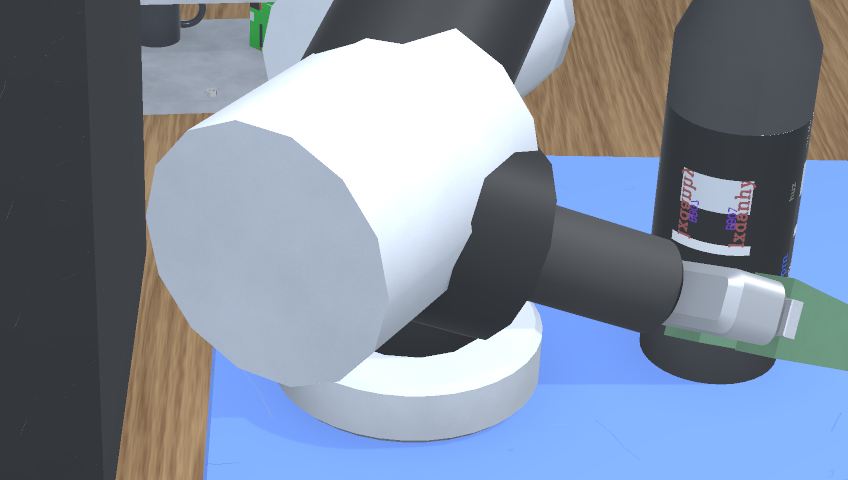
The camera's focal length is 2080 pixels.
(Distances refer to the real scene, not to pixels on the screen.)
measured distance point (504, 375) to point (735, 238)	14.0 centimetres
camera depth of point (823, 82)	296.3 centimetres
point (778, 8) vs point (574, 114) farther	Point (574, 114)
